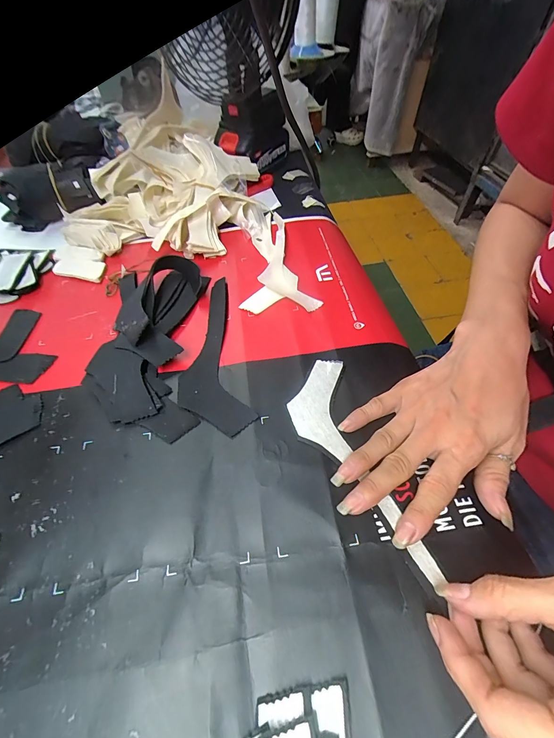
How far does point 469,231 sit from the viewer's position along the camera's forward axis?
162.1cm

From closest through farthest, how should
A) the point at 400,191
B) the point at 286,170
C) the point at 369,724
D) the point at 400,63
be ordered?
the point at 369,724 < the point at 286,170 < the point at 400,63 < the point at 400,191

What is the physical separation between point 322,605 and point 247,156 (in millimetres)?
519

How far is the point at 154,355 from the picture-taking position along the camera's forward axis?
0.957 feet

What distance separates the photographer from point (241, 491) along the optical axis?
23.3 centimetres

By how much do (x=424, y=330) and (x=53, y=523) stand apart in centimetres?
135.8

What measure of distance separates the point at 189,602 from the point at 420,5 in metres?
2.238

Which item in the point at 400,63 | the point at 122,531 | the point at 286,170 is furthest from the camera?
the point at 400,63

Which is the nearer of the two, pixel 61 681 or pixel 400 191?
pixel 61 681

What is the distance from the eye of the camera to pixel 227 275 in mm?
373

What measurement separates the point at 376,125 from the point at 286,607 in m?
2.314

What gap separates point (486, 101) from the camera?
4.484 ft

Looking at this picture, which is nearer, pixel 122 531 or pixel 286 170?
pixel 122 531

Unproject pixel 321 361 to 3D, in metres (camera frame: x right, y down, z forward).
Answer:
(0.040, -0.007, 0.291)

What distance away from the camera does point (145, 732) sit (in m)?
0.163

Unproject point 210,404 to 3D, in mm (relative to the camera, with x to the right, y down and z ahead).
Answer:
(-56, 30, 274)

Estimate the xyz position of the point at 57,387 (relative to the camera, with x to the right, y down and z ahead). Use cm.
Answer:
(-19.9, 1.7, 29.5)

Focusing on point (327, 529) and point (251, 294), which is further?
point (251, 294)

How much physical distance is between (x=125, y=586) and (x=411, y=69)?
2.322 meters

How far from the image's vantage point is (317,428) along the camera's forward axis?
0.844ft

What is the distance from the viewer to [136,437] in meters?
0.259

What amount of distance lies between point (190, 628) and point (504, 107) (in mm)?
453

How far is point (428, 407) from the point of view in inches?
9.32
